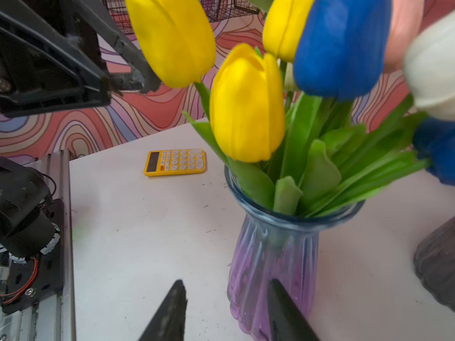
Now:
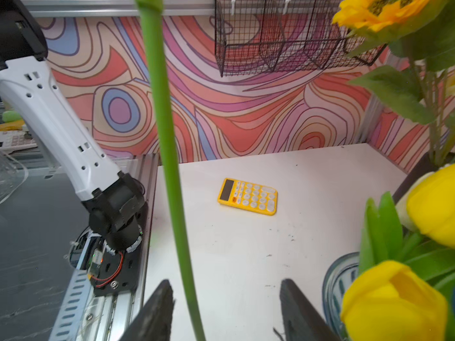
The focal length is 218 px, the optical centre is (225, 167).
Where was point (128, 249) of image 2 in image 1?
[43, 251]
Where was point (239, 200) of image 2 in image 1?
[167, 167]
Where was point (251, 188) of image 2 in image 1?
[177, 154]
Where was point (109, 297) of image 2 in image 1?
[28, 308]
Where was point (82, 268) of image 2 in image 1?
out of view
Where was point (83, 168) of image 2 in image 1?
out of view
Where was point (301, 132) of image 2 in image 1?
hidden
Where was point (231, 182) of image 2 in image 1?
[156, 154]
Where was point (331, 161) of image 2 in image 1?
hidden
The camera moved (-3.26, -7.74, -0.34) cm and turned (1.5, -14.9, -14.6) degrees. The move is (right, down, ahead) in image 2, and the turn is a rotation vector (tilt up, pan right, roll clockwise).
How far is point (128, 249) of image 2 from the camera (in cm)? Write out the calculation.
Match in image 1: (43, 251)
Lens distortion: small, but non-square pixels can throw off triangulation
Estimated depth ≈ 42.2 cm
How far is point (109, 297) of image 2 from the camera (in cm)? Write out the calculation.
Match in image 1: (28, 308)
Lens distortion: small, but non-square pixels can throw off triangulation
Estimated depth ≈ 37.0 cm
